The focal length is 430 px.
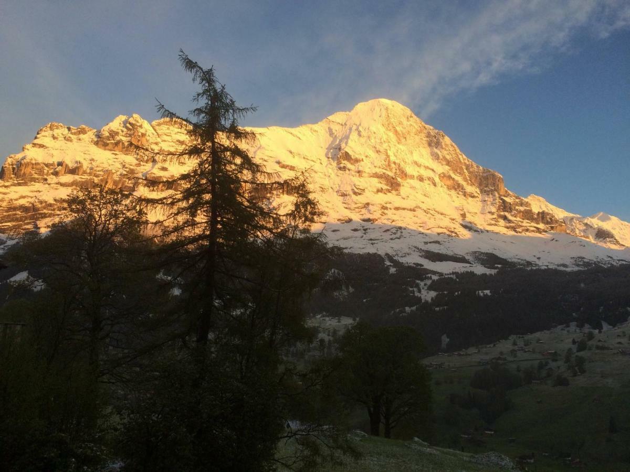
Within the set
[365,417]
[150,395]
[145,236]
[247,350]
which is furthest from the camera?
[365,417]

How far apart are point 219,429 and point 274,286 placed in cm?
641

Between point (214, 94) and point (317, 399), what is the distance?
1052 cm

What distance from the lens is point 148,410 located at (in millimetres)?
9188

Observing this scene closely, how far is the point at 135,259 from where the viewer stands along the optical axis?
16.0 meters

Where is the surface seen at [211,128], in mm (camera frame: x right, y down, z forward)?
(-3432, -3571, 14266)

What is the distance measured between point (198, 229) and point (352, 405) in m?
29.9

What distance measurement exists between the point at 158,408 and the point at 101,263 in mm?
10998

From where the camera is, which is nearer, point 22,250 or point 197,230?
point 197,230

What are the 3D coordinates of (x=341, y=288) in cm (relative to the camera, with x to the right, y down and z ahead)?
(105, 208, 1700)

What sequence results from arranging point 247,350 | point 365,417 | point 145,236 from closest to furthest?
point 247,350
point 145,236
point 365,417

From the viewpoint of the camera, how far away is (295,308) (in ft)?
53.3

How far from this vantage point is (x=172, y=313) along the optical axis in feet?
45.9

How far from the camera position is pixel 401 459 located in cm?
2561

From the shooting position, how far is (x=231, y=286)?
15336mm

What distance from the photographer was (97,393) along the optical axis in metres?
10.6

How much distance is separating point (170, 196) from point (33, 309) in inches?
307

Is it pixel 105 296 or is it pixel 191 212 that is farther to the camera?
pixel 105 296

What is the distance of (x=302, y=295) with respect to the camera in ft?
52.3

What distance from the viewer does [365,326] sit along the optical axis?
40.1m

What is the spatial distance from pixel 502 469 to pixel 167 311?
2732cm

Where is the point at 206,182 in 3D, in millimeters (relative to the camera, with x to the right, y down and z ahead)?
(-3515, -1719, 13906)

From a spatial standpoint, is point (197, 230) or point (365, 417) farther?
point (365, 417)
